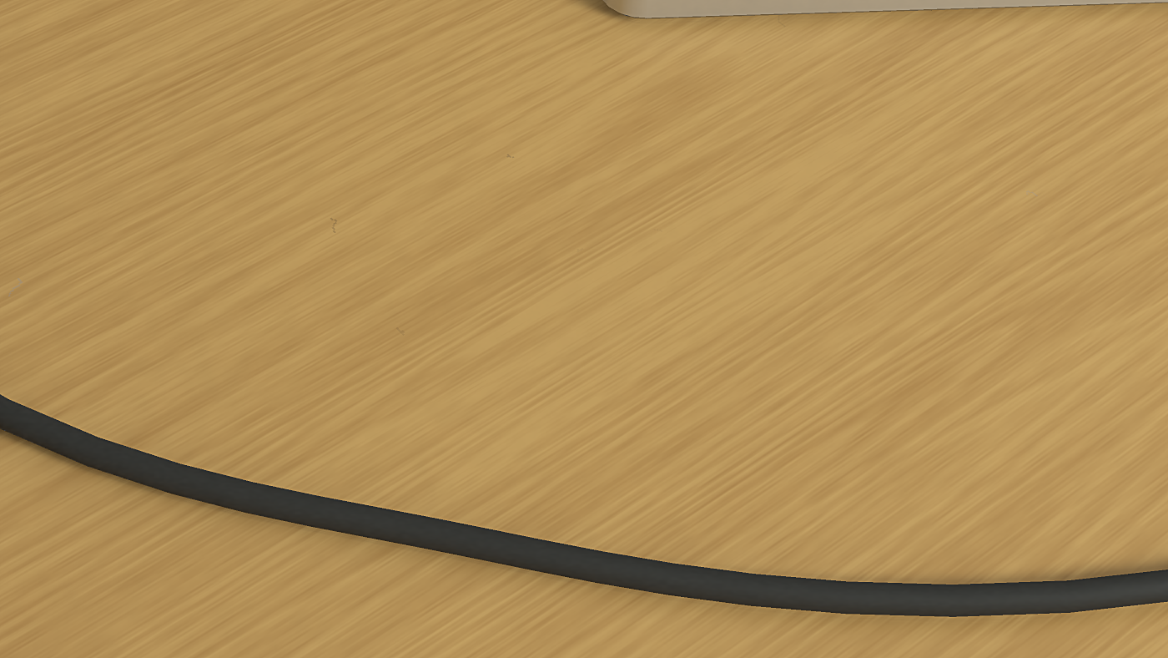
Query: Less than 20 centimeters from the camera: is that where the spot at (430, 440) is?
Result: no
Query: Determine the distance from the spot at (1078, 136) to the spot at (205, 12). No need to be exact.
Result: roughly 16 centimeters
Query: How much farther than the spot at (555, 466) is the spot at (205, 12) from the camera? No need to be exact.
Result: roughly 7 centimeters
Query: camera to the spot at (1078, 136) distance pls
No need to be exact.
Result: roughly 38 centimeters
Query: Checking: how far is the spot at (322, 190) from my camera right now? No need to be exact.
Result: roughly 37 centimeters
